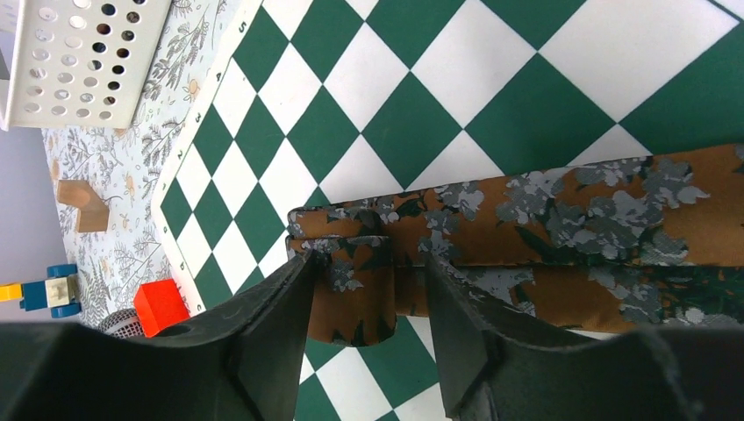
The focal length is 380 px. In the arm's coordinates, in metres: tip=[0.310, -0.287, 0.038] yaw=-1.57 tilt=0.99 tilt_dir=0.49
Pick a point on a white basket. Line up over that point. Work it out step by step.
White basket: at (86, 39)
Going straight down, the gripper lands at: (368, 262)
Offset right in the picture ≈ -0.235 m
Offset up in the picture ≈ 0.136 m
Picture right, in the arm's axes = (cos(yaw), sin(yaw)) = (cos(-1.57), sin(-1.57)) = (0.001, -1.000)
Picture up, in the arm's axes = (-sin(yaw), cos(yaw)) = (1.000, 0.001)
Move = offset right × picture right + offset up × picture up = -0.235 × (0.001, -1.000) + 0.136 × (1.000, 0.001) = (0.136, 0.235) m
Target = tip + move = (0.310, -0.287) + (0.136, 0.235) = (0.446, -0.052) m
Distance to move = √(0.136² + 0.235²) = 0.272 m
Lined up before moving (within 0.02 m)? 0.272 ≥ 0.02, so no
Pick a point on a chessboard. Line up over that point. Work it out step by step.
Chessboard: at (370, 98)
Going straight down, the gripper lands at: (368, 262)
Offset right in the picture ≈ -0.018 m
Offset up in the picture ≈ 0.072 m
Picture right, in the arm's axes = (cos(yaw), sin(yaw)) = (cos(-1.57), sin(-1.57)) = (0.001, -1.000)
Picture up, in the arm's axes = (-sin(yaw), cos(yaw)) = (1.000, 0.001)
Move = offset right × picture right + offset up × picture up = -0.018 × (0.001, -1.000) + 0.072 × (1.000, 0.001) = (0.072, 0.018) m
Target = tip + move = (0.310, -0.287) + (0.072, 0.018) = (0.382, -0.269) m
Distance to move = √(0.072² + 0.018²) = 0.074 m
Lined up before moving (within 0.02 m)? 0.074 ≥ 0.02, so no
